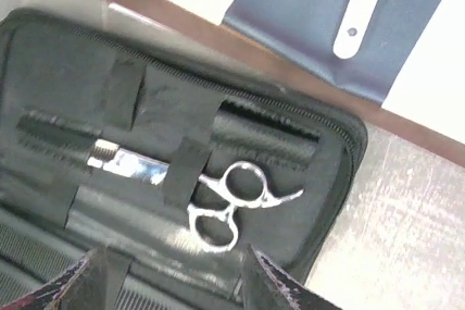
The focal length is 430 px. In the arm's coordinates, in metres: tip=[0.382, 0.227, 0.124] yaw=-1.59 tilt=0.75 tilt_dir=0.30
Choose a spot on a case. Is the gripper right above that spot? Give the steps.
Case: pixel (66, 85)
Spot straight below the gripper: (223, 206)
Gap right in the picture ~ -0.096 m
Gap up in the picture ~ 0.067 m
Picture right, in the arm's axes = (cos(yaw), sin(yaw)) = (cos(-1.59), sin(-1.59)) = (-0.019, -1.000)
Picture up, in the arm's axes = (-sin(yaw), cos(yaw)) = (1.000, -0.019)
Move = gap right * picture right + gap up * picture up = -0.096 * (-0.019, -1.000) + 0.067 * (1.000, -0.019) = (0.069, 0.095) m
Goal = tip + move = (0.382, 0.227) + (0.069, 0.095) = (0.451, 0.322) m
Length of the move = sqrt(0.069**2 + 0.095**2) = 0.117 m
Lined up (within 0.02 m)? 0.117 >= 0.02, so no
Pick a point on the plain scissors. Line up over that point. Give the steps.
Plain scissors: pixel (110, 157)
Spot straight below the gripper: (223, 206)
Gap right in the picture ~ -0.071 m
Gap up in the picture ~ 0.026 m
Picture right, in the arm's axes = (cos(yaw), sin(yaw)) = (cos(-1.59), sin(-1.59)) = (-0.019, -1.000)
Picture up, in the arm's axes = (-sin(yaw), cos(yaw)) = (1.000, -0.019)
Move = gap right * picture right + gap up * picture up = -0.071 * (-0.019, -1.000) + 0.026 * (1.000, -0.019) = (0.027, 0.071) m
Goal = tip + move = (0.382, 0.227) + (0.027, 0.071) = (0.409, 0.298) m
Length of the move = sqrt(0.027**2 + 0.071**2) = 0.076 m
Lined up before moving (within 0.02 m)? 0.076 >= 0.02, so no
